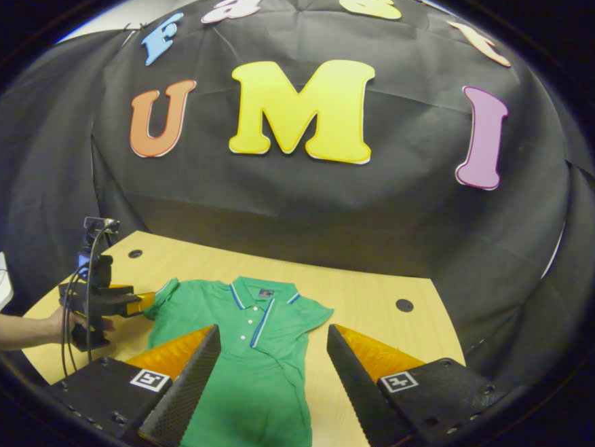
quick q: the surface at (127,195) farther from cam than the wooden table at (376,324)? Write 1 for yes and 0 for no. 1
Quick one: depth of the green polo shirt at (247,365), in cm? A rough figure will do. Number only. 30
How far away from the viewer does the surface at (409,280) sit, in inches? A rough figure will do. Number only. 23
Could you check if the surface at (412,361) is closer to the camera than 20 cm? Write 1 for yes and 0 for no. 1
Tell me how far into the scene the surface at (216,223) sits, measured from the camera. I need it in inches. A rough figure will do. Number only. 24
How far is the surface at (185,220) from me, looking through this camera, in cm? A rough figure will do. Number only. 62
